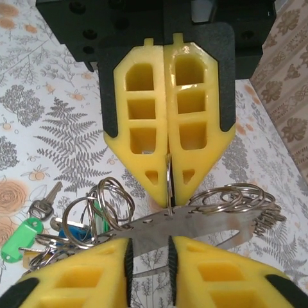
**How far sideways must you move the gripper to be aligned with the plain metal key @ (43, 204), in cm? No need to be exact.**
left: 12 centimetres

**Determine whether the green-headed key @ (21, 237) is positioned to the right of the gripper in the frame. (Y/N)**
N

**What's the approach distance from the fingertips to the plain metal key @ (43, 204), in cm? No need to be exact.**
17 centimetres

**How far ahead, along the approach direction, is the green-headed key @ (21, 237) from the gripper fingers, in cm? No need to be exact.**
13 centimetres

